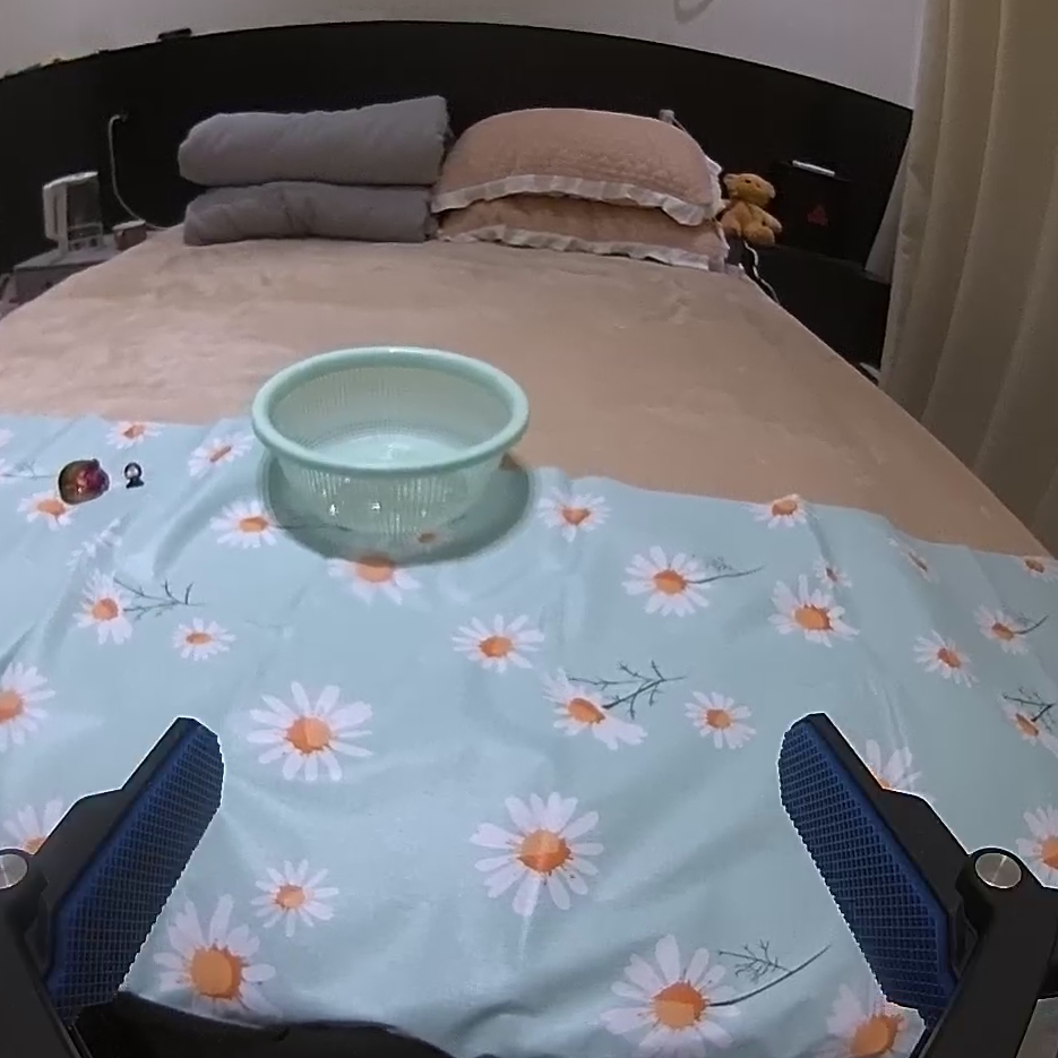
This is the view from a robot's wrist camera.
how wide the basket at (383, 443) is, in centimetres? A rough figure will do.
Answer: Roughly 18 centimetres
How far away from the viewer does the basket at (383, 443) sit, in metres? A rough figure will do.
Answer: Roughly 0.61 metres
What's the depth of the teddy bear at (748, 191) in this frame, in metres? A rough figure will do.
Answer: Roughly 1.69 metres
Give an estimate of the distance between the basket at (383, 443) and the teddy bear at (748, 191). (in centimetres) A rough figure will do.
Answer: Roughly 161 centimetres
